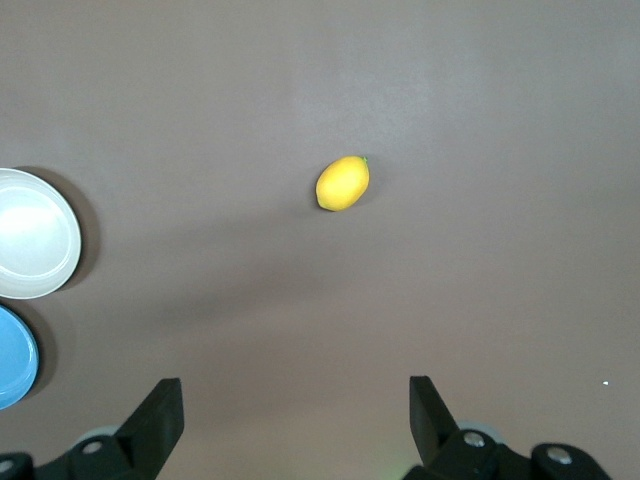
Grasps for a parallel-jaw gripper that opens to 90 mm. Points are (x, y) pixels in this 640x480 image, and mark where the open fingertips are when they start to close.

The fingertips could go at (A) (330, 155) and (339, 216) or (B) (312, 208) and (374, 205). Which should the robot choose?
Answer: A

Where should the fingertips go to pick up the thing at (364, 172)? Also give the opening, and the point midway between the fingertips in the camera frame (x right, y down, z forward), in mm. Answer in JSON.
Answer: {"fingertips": [[313, 185], [371, 182]], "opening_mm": 83, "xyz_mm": [28, -83, 559]}

